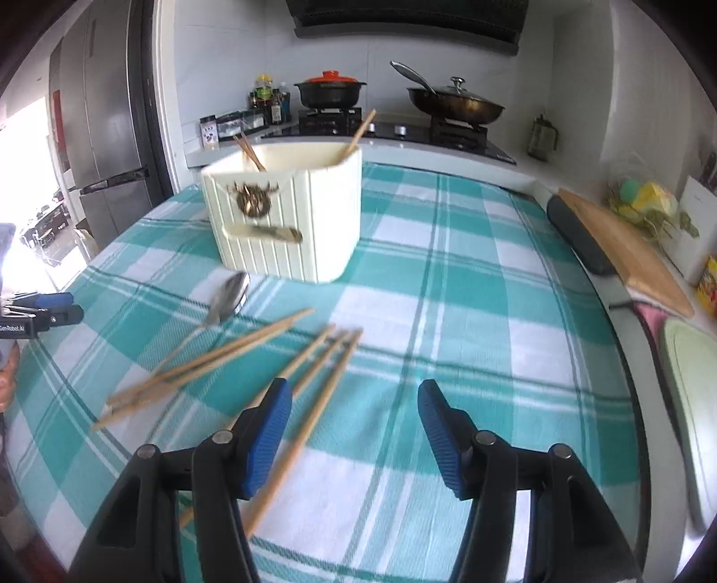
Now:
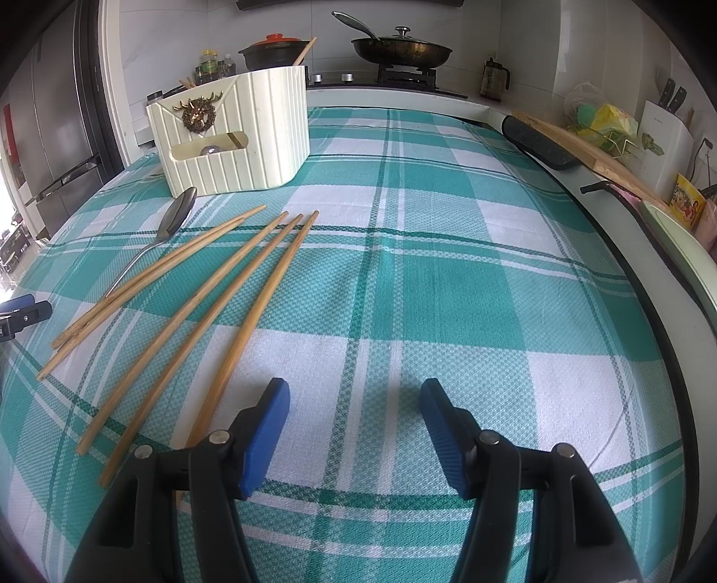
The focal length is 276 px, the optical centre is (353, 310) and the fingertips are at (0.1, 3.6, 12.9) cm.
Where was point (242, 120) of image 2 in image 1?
[297, 218]
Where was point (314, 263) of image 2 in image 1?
[355, 390]
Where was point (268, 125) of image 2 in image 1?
[322, 228]
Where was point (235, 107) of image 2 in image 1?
[291, 203]
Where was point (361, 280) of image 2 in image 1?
[392, 413]
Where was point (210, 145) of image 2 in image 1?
[264, 232]
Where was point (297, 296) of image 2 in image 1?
[339, 422]
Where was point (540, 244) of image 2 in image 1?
[555, 372]
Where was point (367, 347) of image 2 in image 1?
[387, 476]
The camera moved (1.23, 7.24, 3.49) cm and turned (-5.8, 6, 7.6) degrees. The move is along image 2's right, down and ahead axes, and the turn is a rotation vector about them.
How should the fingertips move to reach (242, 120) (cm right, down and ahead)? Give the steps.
In image 1: (297, 218)
Lens distortion: too large to triangulate
Estimated depth ≈ 19.2 cm
Right of the camera ≈ -10.1 cm
Down from the camera ≈ -17.2 cm
From the fingertips = (right, down, depth) − fingertips = (-10.1, -17.2, 19.2) − (0.1, 3.6, 12.9) = (-10.2, -20.8, 6.3) cm
Would the fingertips close on that exact spot? no
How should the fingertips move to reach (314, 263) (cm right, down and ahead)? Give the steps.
In image 1: (355, 390)
Lens distortion: small
Without the rotation = (355, 390) rotated by (5.8, -6, -7.6) degrees = (335, 362)
Parallax in y = 362 − 263 = 99 px
Pixels from centre = 362 − 310 = 52 px
Depth = (focal length × move down − pixels from centre × move ahead) / parallax = (276 × 7.24 − 52 × 3.49) / 99 = (1998.24 − 181.48) / 99 = 1816.76 / 99 = 18.4 cm
Right of the camera = (x − centre x) × depth / focal length = (314 − 353) × 18.4 / 276 = -2.6 cm
Down from the camera = (y − centre y) × depth / focal length = (263 − 310) × 18.4 / 276 = -3.1 cm
From the fingertips = (right, down, depth) − fingertips = (-2.6, -3.1, 18.4) − (0.1, 3.6, 12.9) = (-2.7, -6.7, 5.5) cm
Would the fingertips close on that exact spot? no
